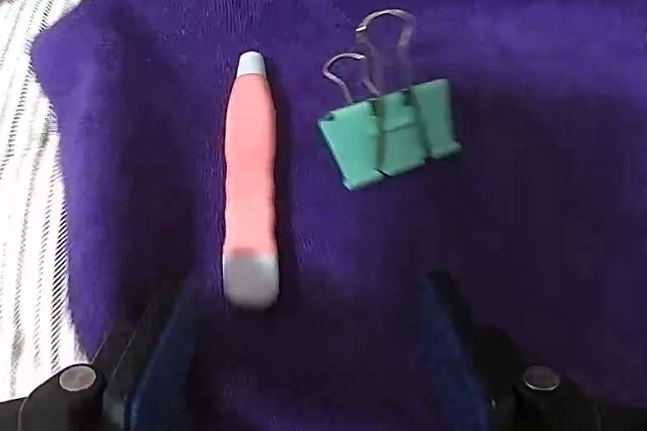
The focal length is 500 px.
How wide should I open the fingers to get around the pink pen seen at 252,174?
1.5cm or so.
Could you estimate how far the pink pen seen at 252,174 is from the camera?
Depth: 15.3cm.
what is distance of the purple towel seen at 522,92 to the camera
Around 18.7cm.
